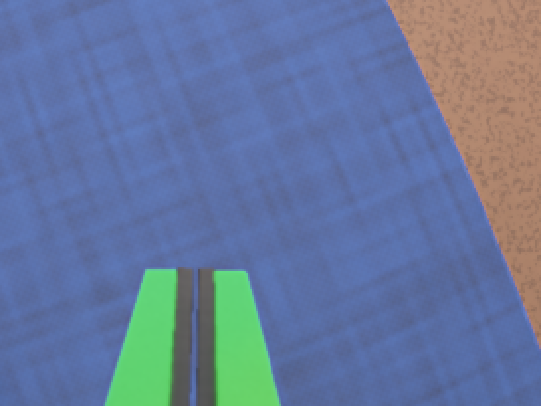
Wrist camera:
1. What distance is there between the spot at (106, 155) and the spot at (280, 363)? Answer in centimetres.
about 8.0 cm
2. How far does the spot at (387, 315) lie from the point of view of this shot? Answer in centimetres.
about 22.6 cm
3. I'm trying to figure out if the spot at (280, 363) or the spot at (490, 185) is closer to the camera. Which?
the spot at (280, 363)
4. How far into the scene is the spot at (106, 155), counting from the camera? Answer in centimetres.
about 22.4 cm
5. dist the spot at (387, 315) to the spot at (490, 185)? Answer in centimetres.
about 86.2 cm
